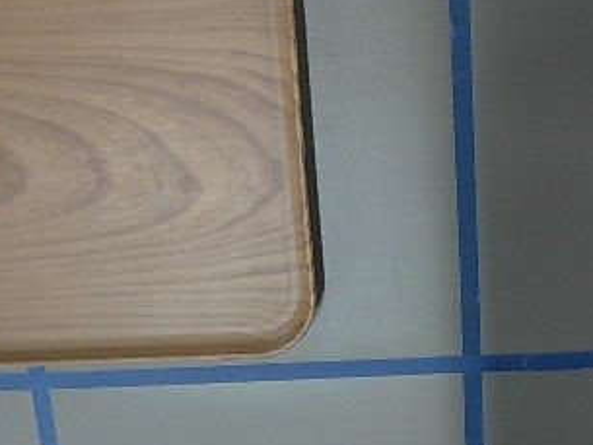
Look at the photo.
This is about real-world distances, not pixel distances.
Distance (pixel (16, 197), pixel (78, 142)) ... 4.7 cm
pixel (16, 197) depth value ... 49.1 cm
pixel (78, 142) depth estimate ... 47.8 cm
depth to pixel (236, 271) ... 48.8 cm
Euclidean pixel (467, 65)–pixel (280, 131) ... 10.1 cm
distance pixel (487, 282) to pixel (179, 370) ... 17.6 cm
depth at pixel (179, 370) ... 50.9 cm
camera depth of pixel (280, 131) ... 46.4 cm
